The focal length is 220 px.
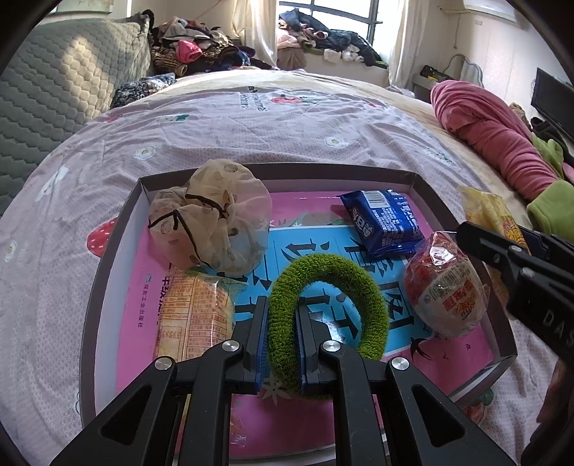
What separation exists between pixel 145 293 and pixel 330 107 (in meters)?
0.49

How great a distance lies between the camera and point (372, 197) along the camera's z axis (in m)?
0.18

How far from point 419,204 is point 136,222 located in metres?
0.29

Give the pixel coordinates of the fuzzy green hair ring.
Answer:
[328, 305]

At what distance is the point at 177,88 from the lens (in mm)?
665

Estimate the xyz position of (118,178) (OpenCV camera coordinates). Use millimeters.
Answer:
(-207, -85, 213)

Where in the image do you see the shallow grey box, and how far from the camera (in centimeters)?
(118, 229), 14.0 centimeters

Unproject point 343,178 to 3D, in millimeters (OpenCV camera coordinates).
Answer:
(61, -68, 212)

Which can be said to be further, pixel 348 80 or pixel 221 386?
pixel 348 80

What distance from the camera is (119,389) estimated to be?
0.287 feet

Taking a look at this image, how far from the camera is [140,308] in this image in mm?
127

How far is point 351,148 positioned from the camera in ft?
0.91

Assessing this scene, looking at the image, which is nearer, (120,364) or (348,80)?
(120,364)

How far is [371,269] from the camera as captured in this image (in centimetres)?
16.4

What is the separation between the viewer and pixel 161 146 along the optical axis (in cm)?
25.4

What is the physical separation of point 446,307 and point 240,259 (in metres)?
0.14

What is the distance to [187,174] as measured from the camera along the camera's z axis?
18.1 centimetres

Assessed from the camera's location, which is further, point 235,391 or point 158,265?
point 158,265

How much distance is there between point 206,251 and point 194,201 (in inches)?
1.37
